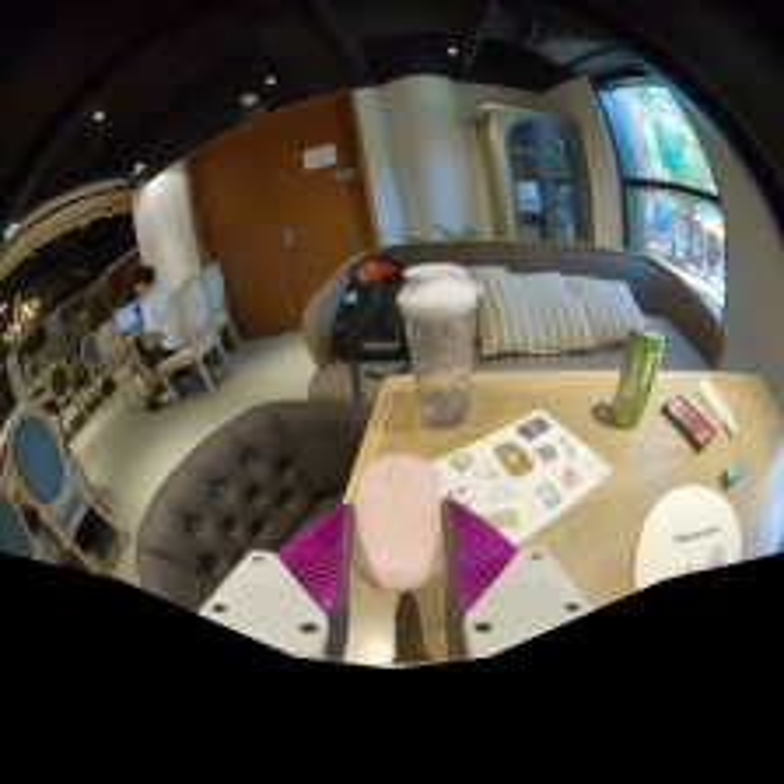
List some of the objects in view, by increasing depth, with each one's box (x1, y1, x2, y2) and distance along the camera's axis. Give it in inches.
1. green can: [612, 322, 665, 427], 11.3 in
2. clear plastic shaker bottle: [399, 262, 480, 427], 12.8 in
3. sticker sheet: [434, 410, 612, 546], 13.4 in
4. brown tufted armchair: [136, 402, 371, 609], 22.9 in
5. striped pillow: [567, 276, 644, 346], 38.7 in
6. striped pillow: [472, 270, 598, 357], 41.4 in
7. black backpack: [332, 259, 410, 402], 45.1 in

